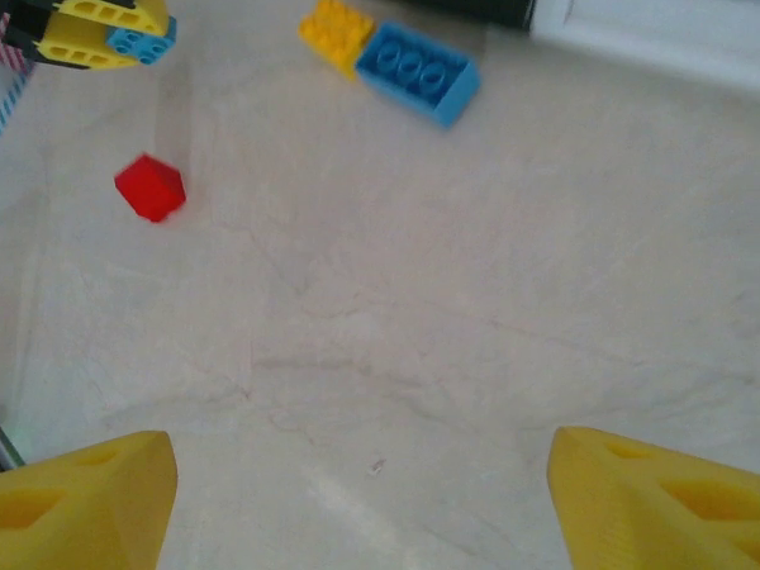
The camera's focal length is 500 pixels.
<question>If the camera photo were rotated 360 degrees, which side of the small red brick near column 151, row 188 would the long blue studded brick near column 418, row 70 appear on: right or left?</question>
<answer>Right</answer>
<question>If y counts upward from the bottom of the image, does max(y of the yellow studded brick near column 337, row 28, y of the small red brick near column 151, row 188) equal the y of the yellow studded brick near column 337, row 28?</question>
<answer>Yes</answer>
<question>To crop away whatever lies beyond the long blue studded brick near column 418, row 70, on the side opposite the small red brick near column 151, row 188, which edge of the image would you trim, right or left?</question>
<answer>Right</answer>
